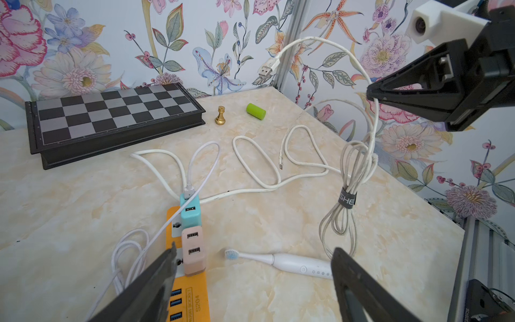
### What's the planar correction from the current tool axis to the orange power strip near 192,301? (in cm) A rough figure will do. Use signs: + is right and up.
(-7, -15)

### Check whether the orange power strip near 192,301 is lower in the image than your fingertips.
yes

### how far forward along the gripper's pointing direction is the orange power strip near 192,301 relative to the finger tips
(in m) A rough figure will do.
0.06

